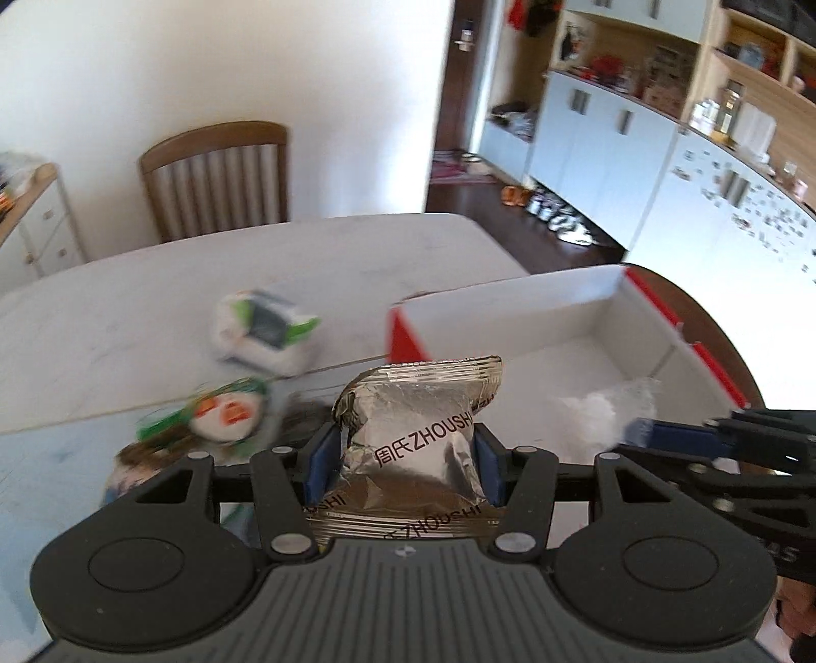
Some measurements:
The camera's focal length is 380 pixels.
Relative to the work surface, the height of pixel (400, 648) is 24.1 cm.
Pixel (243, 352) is 1.7 cm above the work surface.
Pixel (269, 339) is 2.8 cm above the work surface.
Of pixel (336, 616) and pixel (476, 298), pixel (476, 298) is lower.
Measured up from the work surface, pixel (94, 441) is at 0.0 cm.
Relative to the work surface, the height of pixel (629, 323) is 6.3 cm.
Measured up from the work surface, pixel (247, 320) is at 4.4 cm.
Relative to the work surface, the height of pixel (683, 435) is 17.5 cm.
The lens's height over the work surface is 29.5 cm.
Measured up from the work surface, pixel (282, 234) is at 0.0 cm.
